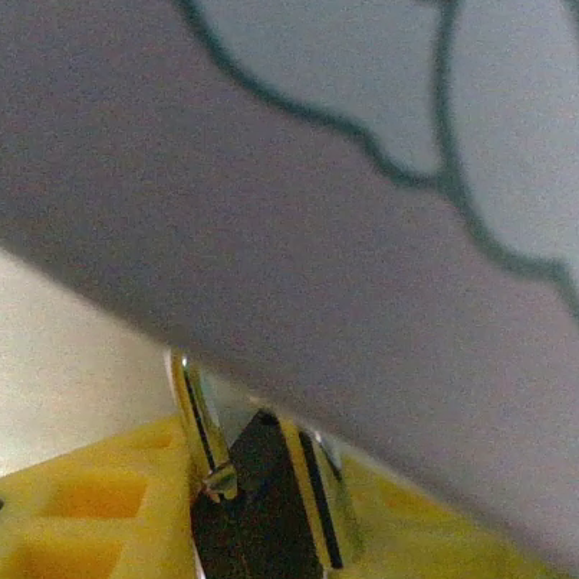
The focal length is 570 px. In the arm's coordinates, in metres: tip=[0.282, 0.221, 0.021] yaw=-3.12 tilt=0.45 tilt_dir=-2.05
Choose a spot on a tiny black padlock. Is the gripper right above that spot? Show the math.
Tiny black padlock: pixel (256, 515)
Going straight down, the gripper lands at: (263, 443)
Offset right in the picture ≈ -0.006 m
Offset up in the picture ≈ -0.001 m
Picture right, in the arm's axes = (cos(yaw), sin(yaw)) = (cos(-3.12), sin(-3.12)) = (-1.000, -0.022)
Picture up, in the arm's axes = (-sin(yaw), cos(yaw)) = (0.022, -1.000)
Move = offset right · picture right + offset up · picture up = -0.006 · (-1.000, -0.022) + (-0.001) · (0.022, -1.000) = (0.006, 0.001) m
New position = tip + move = (0.282, 0.221) + (0.006, 0.001) = (0.288, 0.222) m
Length of the move = √(0.006² + 0.001²) = 0.006 m
Lined up (within 0.02 m)? 0.006 < 0.02, so yes
